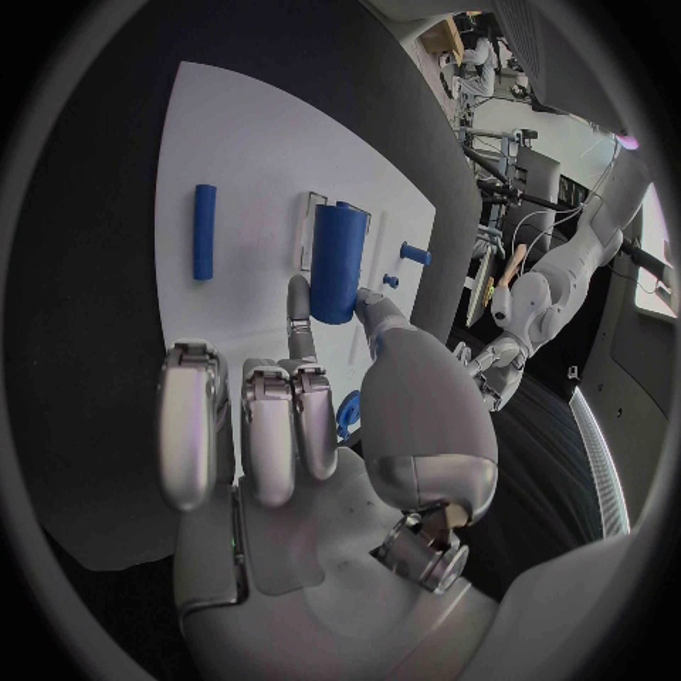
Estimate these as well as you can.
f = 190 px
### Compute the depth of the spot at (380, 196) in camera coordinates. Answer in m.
Approx. 0.200 meters.

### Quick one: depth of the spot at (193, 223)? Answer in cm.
Approx. 9.7 centimeters.

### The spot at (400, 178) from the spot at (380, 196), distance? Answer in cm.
Approx. 4.8 centimeters.

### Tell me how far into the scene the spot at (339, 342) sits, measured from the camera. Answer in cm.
Approx. 24.7 centimeters.

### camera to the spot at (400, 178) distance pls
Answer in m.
Approx. 0.209 meters.

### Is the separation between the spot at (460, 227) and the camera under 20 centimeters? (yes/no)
No.

